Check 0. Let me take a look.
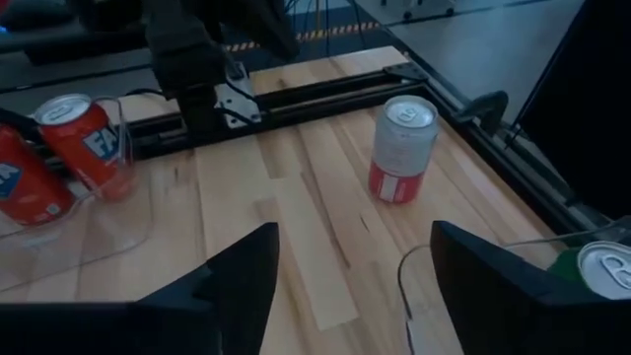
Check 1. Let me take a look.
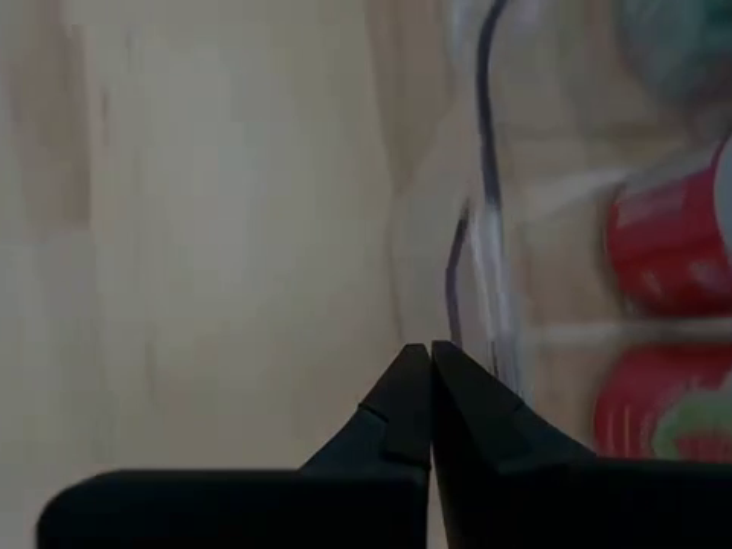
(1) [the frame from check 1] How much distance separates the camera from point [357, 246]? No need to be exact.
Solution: Around 19 cm.
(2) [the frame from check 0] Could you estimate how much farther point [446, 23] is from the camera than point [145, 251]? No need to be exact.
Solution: It's 247 cm farther away.
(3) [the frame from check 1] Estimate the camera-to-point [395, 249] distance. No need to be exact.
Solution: I'd estimate 19 cm.
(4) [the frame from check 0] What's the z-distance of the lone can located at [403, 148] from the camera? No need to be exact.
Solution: About 33 cm.
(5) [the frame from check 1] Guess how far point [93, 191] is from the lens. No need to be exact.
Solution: It's roughly 17 cm from the lens.
